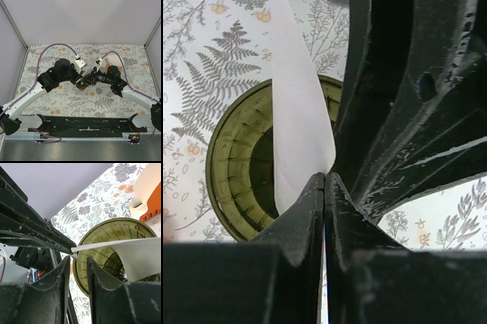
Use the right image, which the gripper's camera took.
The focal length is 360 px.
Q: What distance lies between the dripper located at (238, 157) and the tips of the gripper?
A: Around 8.4 centimetres to the dripper located at (238, 157).
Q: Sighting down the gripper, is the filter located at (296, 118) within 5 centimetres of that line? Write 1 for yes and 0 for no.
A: 1
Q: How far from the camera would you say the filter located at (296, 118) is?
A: Somewhere near 15.0 centimetres.
